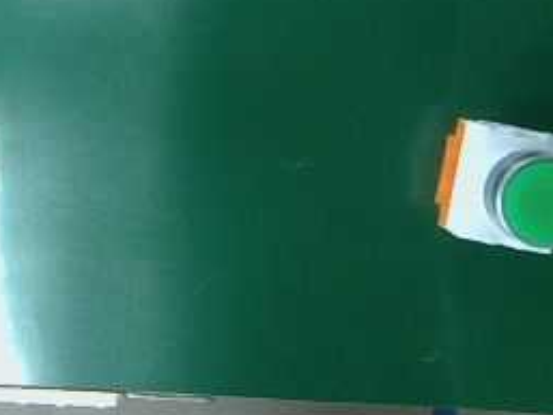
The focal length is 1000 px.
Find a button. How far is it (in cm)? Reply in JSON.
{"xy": [511, 192], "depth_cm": 30.1}
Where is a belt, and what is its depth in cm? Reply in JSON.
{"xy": [190, 188], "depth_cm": 35.1}
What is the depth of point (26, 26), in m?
0.348
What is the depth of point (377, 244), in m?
0.349
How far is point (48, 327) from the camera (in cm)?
35.6
